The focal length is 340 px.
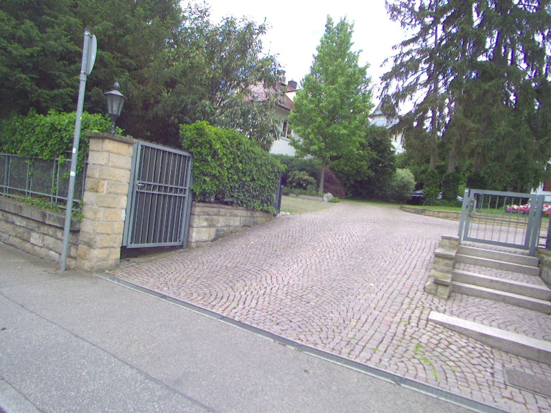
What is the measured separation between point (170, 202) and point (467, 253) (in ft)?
20.3

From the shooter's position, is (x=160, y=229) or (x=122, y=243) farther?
(x=160, y=229)

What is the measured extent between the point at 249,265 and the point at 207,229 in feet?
5.50

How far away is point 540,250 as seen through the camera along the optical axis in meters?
7.03

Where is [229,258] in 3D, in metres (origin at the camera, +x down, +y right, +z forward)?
(0.94, -0.87, 6.36)

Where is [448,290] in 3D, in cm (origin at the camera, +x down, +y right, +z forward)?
(120, 253, 509)

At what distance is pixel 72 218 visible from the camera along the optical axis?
17.4 ft

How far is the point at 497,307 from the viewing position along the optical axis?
522 cm

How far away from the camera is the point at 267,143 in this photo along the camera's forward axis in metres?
9.59

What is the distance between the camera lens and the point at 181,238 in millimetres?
6797

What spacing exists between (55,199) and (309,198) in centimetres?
1440

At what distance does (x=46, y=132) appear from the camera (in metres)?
5.77

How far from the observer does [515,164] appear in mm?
20041

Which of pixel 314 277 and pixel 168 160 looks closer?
pixel 314 277

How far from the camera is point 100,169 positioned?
5054 millimetres

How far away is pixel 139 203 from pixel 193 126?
287 cm

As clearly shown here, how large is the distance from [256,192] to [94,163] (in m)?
4.22

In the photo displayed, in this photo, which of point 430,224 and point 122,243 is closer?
point 122,243

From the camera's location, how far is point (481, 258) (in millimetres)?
7025

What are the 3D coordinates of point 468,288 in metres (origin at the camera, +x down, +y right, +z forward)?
(1.30, 3.18, 5.74)

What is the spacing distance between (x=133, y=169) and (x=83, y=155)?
2.65 feet

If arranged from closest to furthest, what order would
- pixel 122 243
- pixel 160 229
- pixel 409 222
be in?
pixel 122 243 < pixel 160 229 < pixel 409 222

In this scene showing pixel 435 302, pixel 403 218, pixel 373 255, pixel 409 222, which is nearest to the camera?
pixel 435 302
